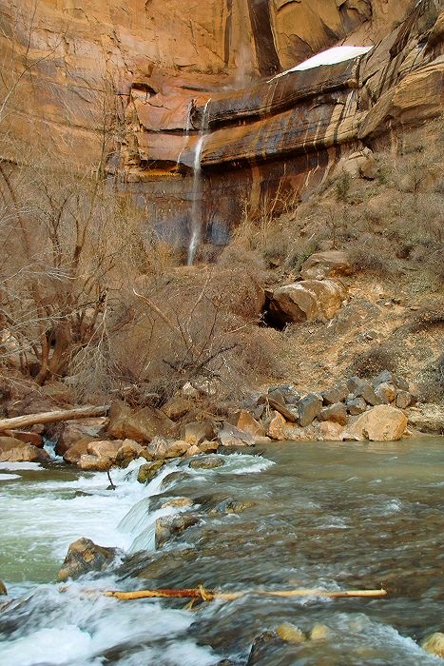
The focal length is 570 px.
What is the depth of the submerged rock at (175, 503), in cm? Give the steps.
Endpoints: (162, 504), (193, 503)
Physical size ≈ 29.5 cm
Apparent size = √((193 − 162)² + (504 − 503)²) = 31 px
Depth = focal length × physical size ÷ apparent size = 570 × 29.5 ÷ 31 = 542.4 cm
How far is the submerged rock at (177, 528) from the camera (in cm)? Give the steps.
Endpoints: (154, 543), (198, 516)
Physical size ≈ 41.6 cm
Apparent size = √((198 − 154)² + (543 − 516)²) = 52 px
Depth = focal length × physical size ÷ apparent size = 570 × 41.6 ÷ 52 = 456.0 cm
